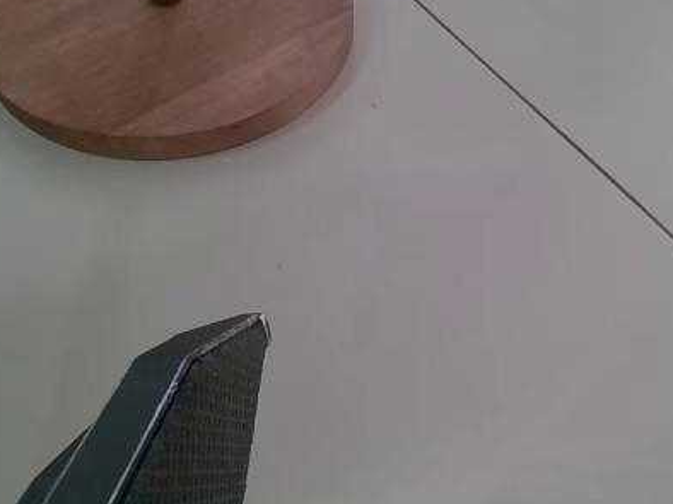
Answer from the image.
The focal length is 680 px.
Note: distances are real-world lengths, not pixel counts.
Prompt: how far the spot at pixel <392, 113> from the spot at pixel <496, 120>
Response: About 1.5in.

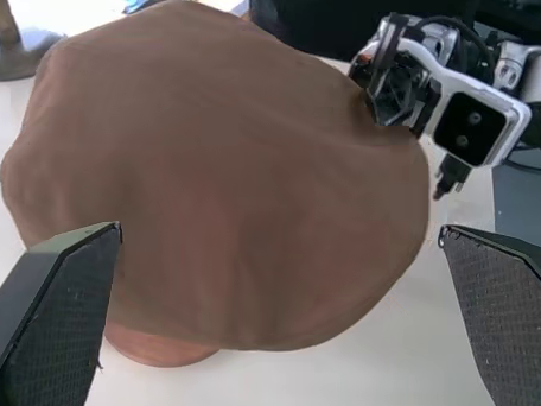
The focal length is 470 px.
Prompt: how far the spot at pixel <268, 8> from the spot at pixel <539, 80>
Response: About 24.9in.

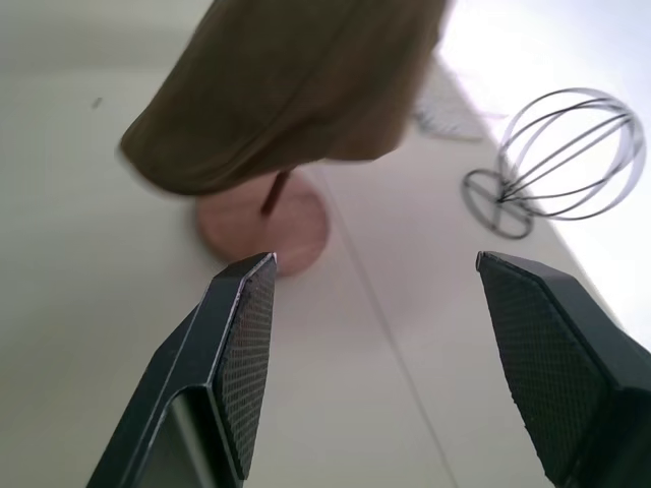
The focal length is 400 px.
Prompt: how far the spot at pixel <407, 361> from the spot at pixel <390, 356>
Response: About 0.8in.

